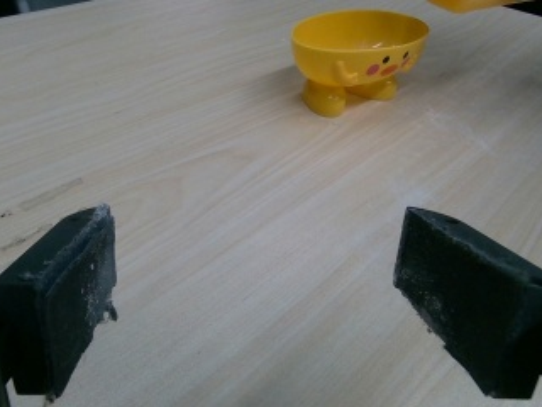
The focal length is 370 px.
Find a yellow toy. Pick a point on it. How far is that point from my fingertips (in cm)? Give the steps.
Where the fingertips would meet: at (255, 228), depth ≈ 11.4 cm
Yellow toy: at (354, 55), depth ≈ 26.4 cm
Forward = object depth − fingertip depth = 26.4 − 11.4 = 15.0 cm
Right of the fingertips ≈ 8.5 cm
Down from the fingertips ≈ -11.5 cm
Total distance = √(forward² + right² + down²) = √(15.0² + 8.5² + (-11.5)²) = 20.7 cm
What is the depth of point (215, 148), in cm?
27.1
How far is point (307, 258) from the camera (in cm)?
20.8
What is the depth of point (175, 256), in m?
0.205
